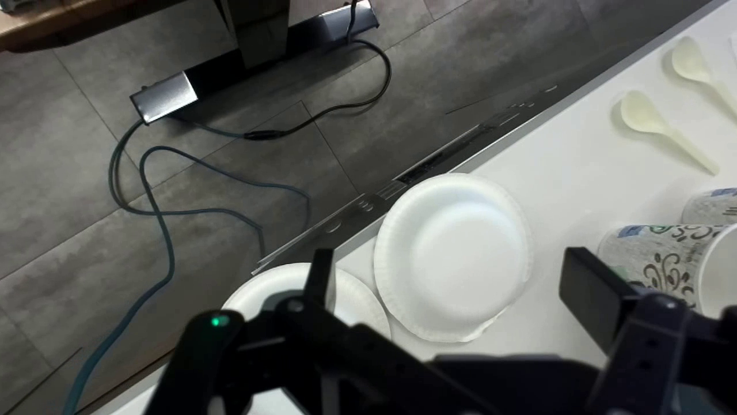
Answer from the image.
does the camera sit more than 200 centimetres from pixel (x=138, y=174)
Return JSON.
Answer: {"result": false}
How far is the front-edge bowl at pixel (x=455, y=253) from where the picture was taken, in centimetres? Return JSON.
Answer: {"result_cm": 34.3}
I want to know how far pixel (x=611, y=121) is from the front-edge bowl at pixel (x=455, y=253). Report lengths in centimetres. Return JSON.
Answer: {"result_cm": 21.1}
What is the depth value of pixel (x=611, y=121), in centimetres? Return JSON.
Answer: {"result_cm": 40.5}
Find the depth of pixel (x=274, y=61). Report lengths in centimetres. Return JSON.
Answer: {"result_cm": 108.4}
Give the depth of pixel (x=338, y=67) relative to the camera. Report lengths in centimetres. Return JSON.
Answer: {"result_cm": 113.7}
